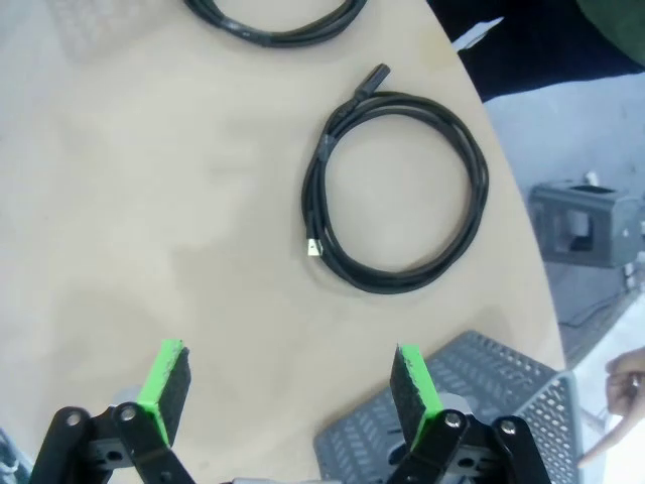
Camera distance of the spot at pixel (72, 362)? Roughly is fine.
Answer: Around 26 centimeters.
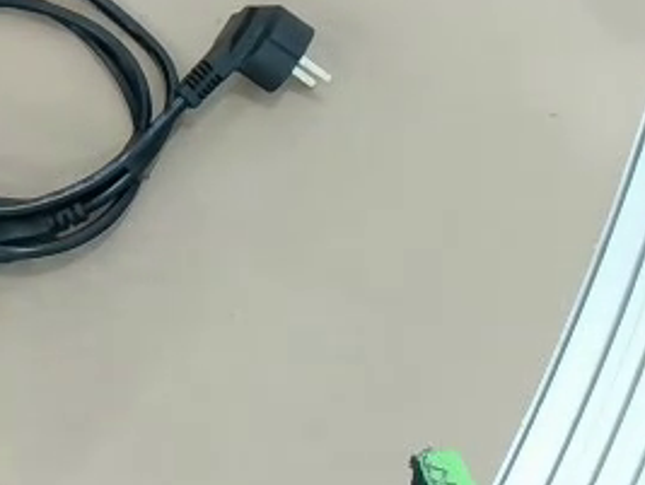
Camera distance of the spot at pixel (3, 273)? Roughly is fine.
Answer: Around 38 centimeters.
